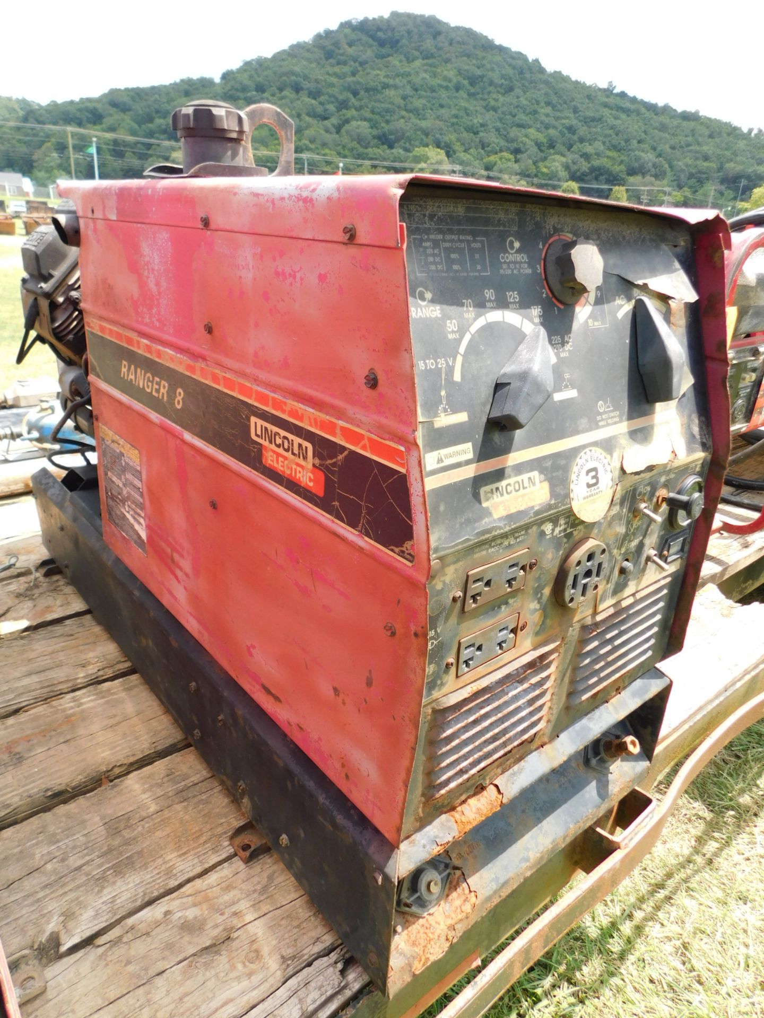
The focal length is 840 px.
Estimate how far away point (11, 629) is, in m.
1.21
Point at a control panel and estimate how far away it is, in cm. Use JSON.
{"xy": [548, 456], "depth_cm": 72.7}
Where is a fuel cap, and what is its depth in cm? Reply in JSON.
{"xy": [209, 120], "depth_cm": 101.5}
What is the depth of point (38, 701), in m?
1.08
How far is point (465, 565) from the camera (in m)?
0.66
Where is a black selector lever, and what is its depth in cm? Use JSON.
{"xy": [657, 354], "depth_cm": 79.5}
